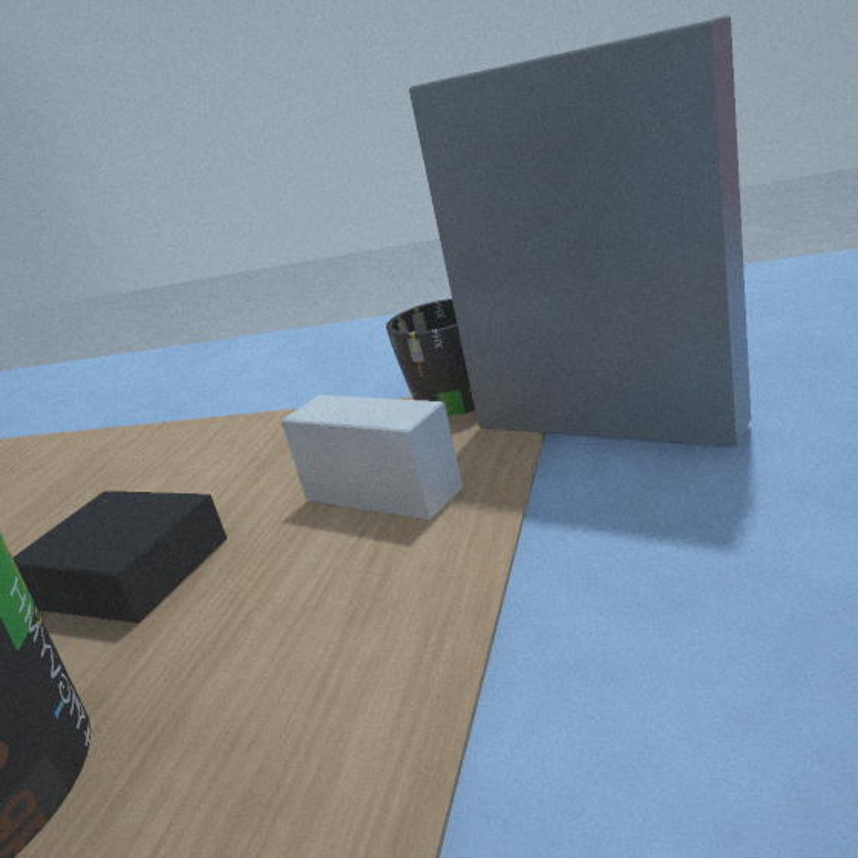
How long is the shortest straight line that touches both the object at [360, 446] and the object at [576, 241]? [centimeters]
5.2
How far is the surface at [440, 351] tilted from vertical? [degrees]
6
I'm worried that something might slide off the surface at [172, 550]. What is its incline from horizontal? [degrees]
90
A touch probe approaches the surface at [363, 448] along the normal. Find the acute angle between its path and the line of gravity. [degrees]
90
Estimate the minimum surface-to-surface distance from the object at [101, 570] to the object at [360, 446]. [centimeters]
3.8
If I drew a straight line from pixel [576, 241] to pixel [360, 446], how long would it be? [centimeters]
11.7
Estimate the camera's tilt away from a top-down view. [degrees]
66
